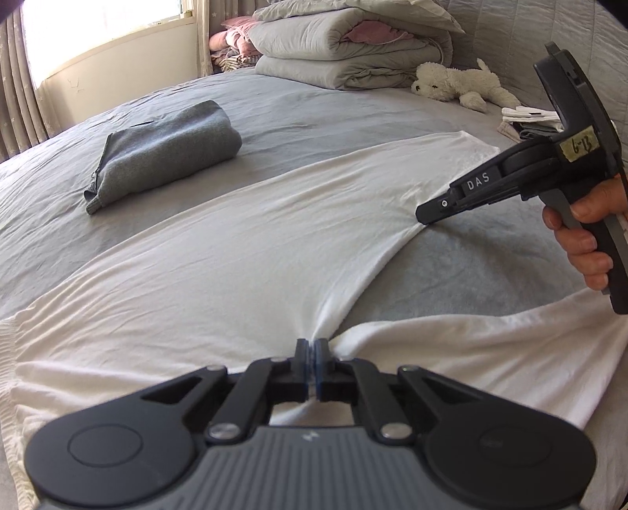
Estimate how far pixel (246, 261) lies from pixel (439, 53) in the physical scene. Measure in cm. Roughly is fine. 100 centimetres.
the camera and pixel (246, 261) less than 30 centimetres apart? Yes.
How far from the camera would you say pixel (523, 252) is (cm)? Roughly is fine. 22 centimetres.
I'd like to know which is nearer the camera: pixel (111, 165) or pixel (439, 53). Pixel (111, 165).
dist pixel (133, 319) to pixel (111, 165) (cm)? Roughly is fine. 24 centimetres.
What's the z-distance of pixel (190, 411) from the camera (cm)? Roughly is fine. 7 centimetres.
